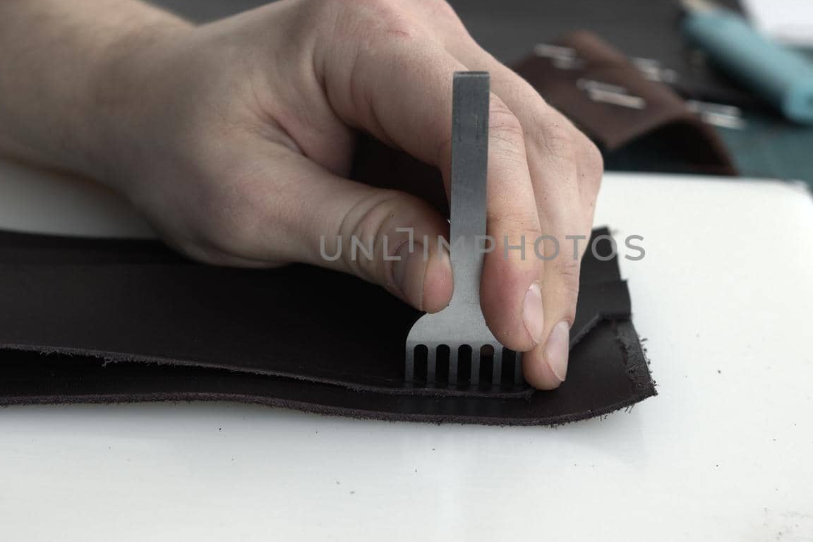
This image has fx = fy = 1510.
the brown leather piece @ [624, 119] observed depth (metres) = 0.614
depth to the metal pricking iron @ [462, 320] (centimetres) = 42.1
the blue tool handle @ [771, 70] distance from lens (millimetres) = 704
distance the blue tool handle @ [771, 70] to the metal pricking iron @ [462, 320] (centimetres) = 33.2
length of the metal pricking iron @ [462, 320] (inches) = 3.4
